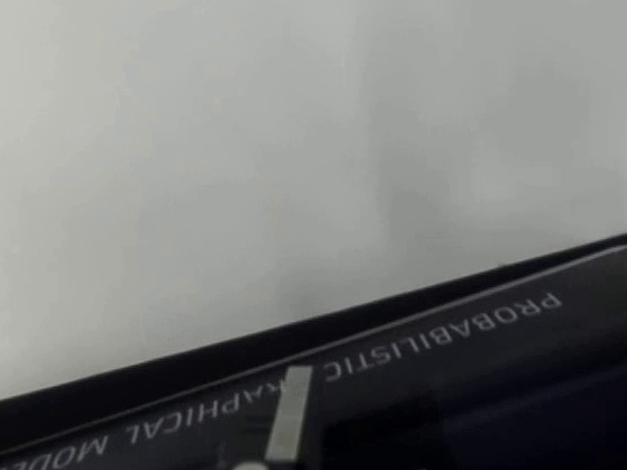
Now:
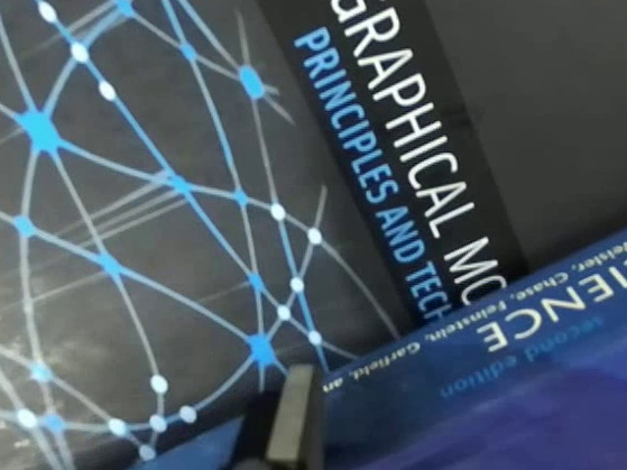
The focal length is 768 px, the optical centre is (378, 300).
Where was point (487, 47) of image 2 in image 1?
out of view
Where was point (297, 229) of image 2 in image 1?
out of view
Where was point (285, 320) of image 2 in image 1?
out of view
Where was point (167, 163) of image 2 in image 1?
out of view
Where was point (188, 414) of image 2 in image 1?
out of view
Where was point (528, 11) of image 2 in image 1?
out of view
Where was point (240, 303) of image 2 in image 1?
out of view
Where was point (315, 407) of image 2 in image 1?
on the gripper
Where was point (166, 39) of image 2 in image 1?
out of view
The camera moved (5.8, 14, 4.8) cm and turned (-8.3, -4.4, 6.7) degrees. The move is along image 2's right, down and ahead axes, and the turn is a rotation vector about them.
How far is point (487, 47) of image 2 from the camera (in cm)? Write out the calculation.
Same point in image 1: out of view, so can't triangulate
Depth by eye ≈ 16.0 cm
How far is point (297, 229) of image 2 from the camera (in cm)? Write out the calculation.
Same point in image 1: out of view, so can't triangulate
Depth by eye ≈ 17.1 cm
